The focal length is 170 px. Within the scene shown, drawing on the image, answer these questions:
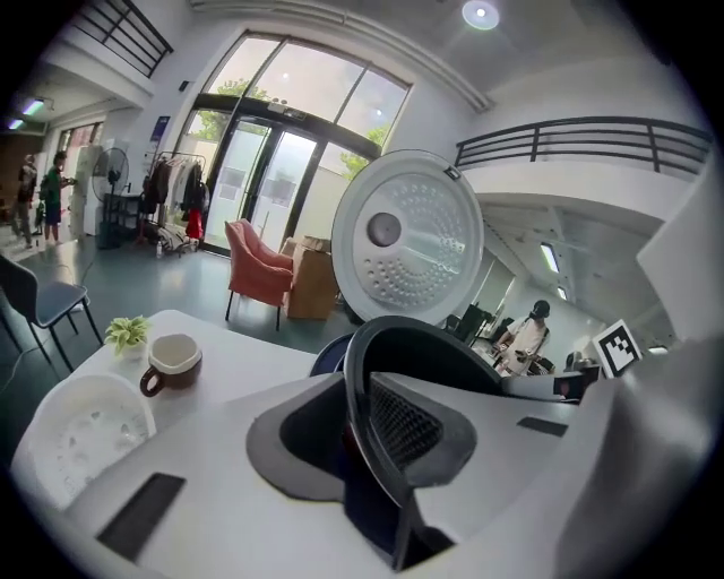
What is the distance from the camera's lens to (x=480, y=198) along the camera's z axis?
1.98 metres

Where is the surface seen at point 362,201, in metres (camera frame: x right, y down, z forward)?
(0.008, -0.107, 0.193)

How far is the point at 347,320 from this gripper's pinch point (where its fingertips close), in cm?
227.2

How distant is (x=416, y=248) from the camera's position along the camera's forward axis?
25.1cm

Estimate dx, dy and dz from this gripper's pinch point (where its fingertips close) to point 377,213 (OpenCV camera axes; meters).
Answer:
(0.020, -0.155, 0.103)

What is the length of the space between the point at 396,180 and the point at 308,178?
9.622 feet

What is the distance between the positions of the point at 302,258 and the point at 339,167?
1.99 m

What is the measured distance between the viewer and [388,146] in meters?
2.32

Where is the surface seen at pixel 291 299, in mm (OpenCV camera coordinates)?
(-700, 100, 1769)

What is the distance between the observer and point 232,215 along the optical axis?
7.667 feet

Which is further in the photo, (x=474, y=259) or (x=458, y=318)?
(x=458, y=318)

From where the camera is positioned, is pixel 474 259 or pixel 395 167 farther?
pixel 474 259

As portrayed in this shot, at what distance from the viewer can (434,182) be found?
0.21 m

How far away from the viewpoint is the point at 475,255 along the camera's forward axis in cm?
26.4

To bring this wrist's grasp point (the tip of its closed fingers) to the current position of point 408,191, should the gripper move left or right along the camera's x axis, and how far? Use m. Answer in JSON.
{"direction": "right", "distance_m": 0.065}

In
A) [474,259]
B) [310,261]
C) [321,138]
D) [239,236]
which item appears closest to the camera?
[474,259]

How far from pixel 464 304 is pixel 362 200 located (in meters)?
4.81

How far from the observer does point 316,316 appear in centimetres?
201.7

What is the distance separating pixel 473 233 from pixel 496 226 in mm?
4177

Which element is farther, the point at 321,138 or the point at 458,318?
the point at 458,318

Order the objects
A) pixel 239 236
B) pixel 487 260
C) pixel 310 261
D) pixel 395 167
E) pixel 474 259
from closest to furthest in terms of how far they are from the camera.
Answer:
pixel 395 167, pixel 474 259, pixel 239 236, pixel 310 261, pixel 487 260

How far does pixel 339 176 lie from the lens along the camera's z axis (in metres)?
2.58

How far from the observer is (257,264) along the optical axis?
4.145 ft

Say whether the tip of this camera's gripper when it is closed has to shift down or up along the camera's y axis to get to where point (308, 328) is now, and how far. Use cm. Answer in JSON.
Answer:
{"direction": "down", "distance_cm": 37.4}

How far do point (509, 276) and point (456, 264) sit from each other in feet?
19.60

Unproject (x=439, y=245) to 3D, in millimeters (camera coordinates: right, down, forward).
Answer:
(136, -72, 259)

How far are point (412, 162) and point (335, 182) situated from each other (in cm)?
295.4
